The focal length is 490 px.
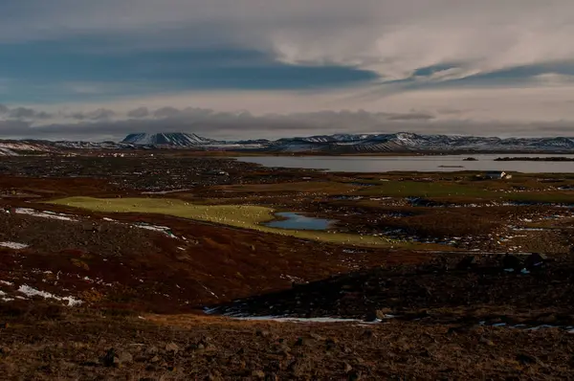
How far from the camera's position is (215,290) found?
3681 cm

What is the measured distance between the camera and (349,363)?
1617 cm

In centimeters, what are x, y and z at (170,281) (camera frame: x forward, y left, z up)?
(3559, 851, -669)

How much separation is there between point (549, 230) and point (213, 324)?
6350cm

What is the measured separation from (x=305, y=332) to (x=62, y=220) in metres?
32.3

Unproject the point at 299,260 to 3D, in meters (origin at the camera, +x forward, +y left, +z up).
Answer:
(50.69, -1.35, -7.33)

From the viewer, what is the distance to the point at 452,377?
48.6 ft

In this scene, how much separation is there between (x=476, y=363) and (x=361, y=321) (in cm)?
872

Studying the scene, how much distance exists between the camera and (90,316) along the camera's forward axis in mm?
22859

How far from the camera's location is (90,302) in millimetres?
27656

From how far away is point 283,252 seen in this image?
178 feet

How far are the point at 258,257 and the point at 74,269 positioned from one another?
1997cm

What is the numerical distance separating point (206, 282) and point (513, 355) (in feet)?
82.2

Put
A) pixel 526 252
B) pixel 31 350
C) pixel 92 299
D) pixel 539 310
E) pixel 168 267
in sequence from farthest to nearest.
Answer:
pixel 526 252
pixel 168 267
pixel 92 299
pixel 539 310
pixel 31 350

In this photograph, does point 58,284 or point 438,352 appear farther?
point 58,284

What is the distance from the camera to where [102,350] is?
664 inches

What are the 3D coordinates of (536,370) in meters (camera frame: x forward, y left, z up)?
(15.38, -7.88, -5.70)

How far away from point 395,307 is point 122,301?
1639cm

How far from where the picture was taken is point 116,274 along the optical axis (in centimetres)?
3422

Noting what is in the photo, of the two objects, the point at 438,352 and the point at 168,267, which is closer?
the point at 438,352

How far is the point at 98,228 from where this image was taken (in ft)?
144

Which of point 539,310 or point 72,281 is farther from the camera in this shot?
point 72,281

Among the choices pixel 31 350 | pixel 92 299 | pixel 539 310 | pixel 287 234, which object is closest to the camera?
pixel 31 350
